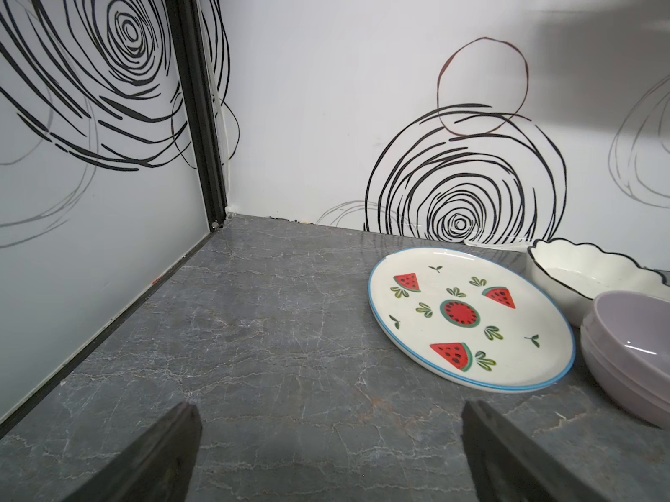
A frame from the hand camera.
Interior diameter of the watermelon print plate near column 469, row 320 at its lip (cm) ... 19.5 cm
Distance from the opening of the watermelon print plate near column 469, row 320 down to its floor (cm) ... 1.4 cm
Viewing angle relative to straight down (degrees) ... 58°
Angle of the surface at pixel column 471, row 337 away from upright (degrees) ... 89°
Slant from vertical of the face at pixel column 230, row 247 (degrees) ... 90°
